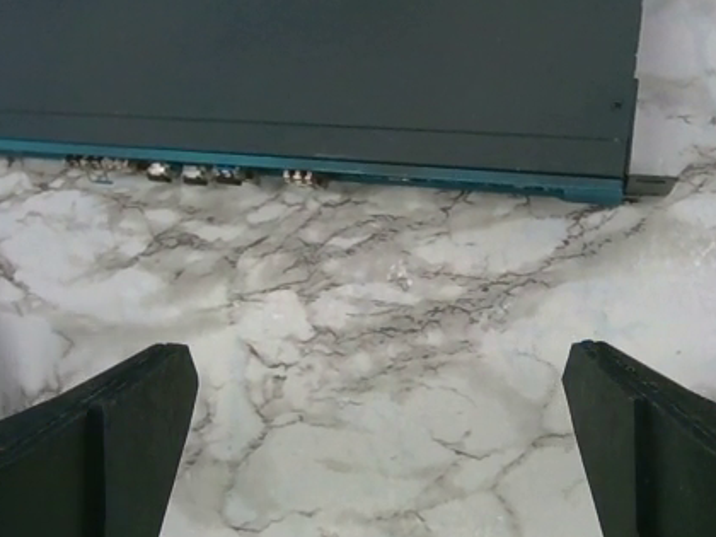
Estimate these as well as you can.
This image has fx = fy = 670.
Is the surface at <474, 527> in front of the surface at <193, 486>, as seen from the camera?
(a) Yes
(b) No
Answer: a
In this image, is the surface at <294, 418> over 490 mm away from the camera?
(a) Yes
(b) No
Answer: b
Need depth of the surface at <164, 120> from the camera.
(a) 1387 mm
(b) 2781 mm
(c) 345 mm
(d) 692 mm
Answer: c
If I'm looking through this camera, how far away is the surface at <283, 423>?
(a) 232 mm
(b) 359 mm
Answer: b
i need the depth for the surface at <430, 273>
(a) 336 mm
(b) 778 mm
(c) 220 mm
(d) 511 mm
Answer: a
